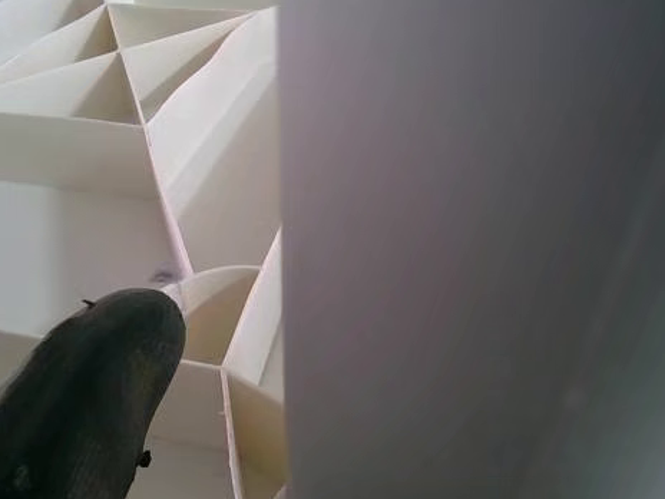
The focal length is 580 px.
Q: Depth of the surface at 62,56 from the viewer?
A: 0.33 m
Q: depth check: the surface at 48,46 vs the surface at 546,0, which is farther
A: The surface at 48,46
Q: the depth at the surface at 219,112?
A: 0.29 m
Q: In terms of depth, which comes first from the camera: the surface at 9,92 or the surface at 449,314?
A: The surface at 449,314
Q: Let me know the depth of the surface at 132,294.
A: 0.07 m
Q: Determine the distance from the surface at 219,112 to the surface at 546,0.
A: 0.26 m
